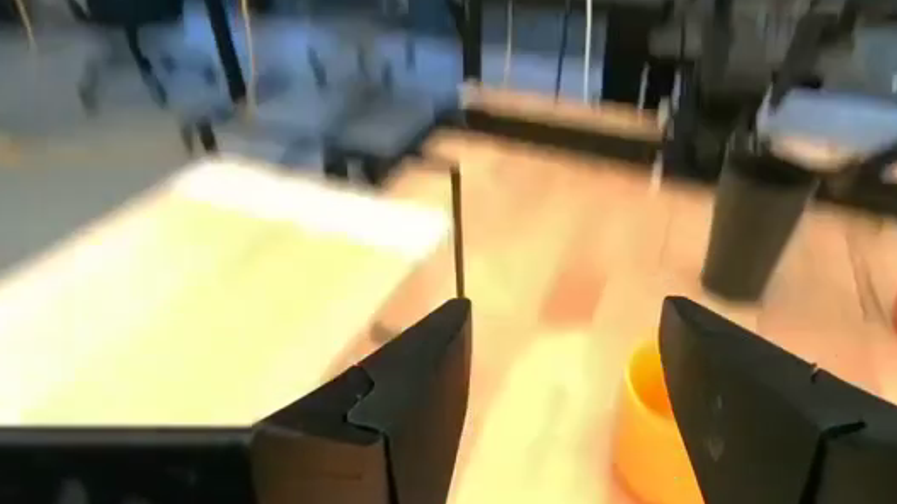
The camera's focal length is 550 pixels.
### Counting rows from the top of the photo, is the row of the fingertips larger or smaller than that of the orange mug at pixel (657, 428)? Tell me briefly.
The row number is smaller for the fingertips.

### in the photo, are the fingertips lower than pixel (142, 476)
Nope.

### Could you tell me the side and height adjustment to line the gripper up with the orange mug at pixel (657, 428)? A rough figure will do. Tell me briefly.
Shift it 7 centimeters right and 16 centimeters down.

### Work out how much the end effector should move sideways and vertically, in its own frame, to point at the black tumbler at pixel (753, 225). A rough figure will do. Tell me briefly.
Shift 19 centimeters right and 10 centimeters down.

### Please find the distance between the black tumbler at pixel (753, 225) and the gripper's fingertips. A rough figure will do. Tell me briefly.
The black tumbler at pixel (753, 225) is 41 centimeters away.

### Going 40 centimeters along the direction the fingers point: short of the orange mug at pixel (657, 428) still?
Nope

